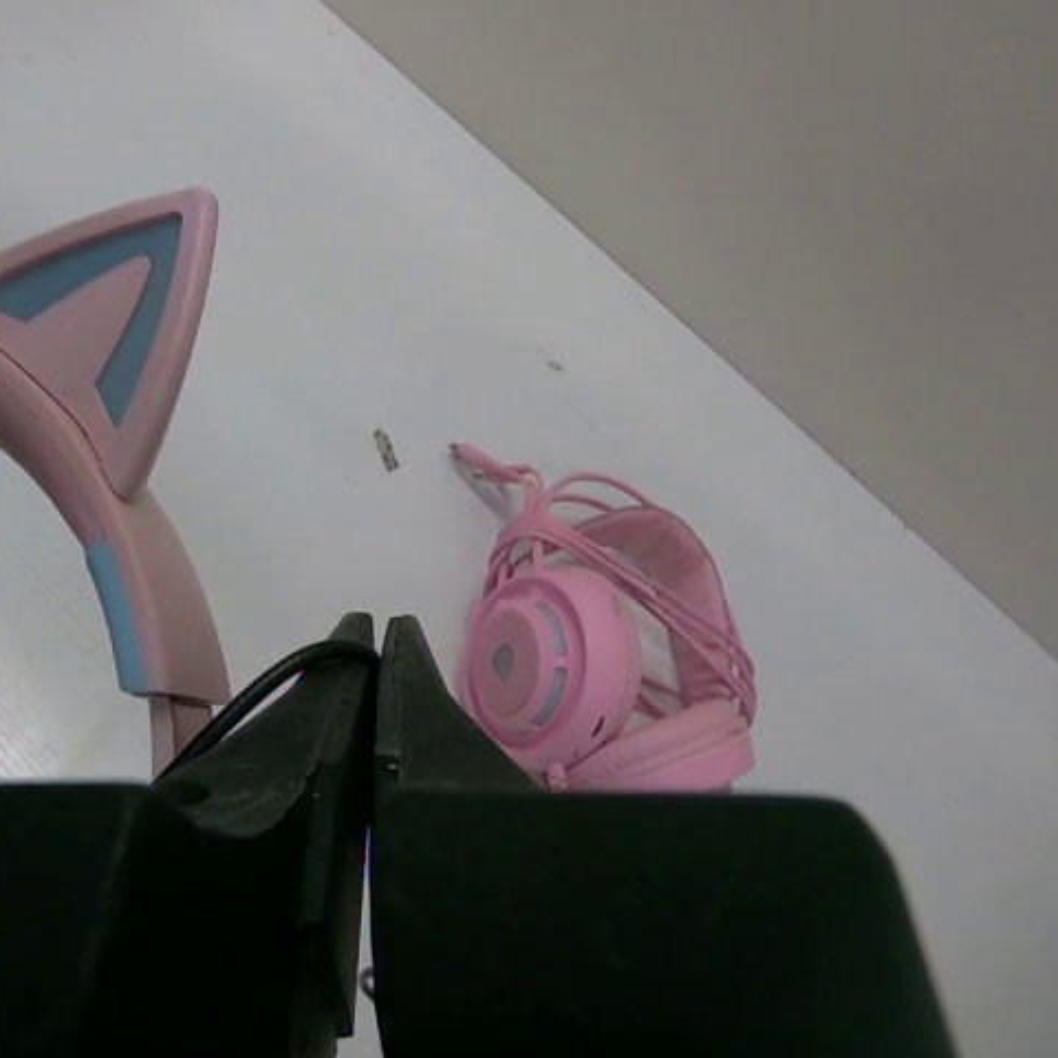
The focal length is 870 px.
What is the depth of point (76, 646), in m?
0.433
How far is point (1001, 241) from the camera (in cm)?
54.0
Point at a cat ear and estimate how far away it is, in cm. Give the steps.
Pixel: (93, 303)
Edge pixels: (40, 382), (214, 204)
Span in the image = sqrt((214 - 40)^2 + (382 - 204)^2) = 249 px
Actual span ≈ 4.0 cm
Depth = focal length * actual span / span in the image = 870 * 4.0 / 249 = 14.0 cm
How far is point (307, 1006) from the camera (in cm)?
6.9
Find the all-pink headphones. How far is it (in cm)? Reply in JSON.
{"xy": [558, 688], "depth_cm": 41.2}
